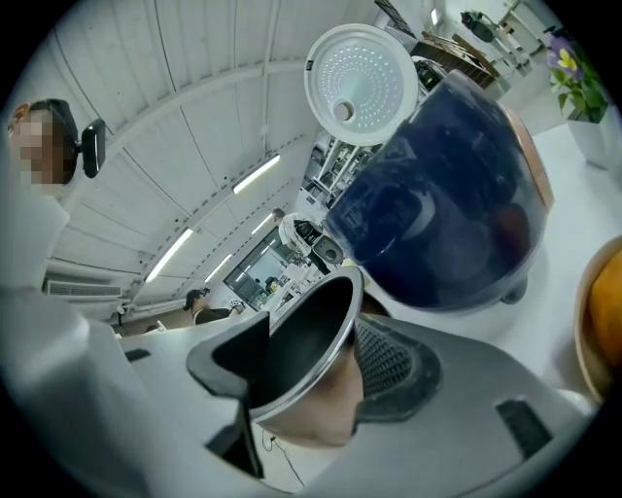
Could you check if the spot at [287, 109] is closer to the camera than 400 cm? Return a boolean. true
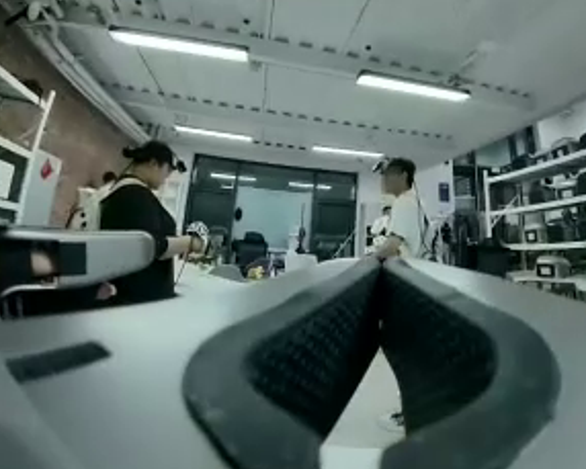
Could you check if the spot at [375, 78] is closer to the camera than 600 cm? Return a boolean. true
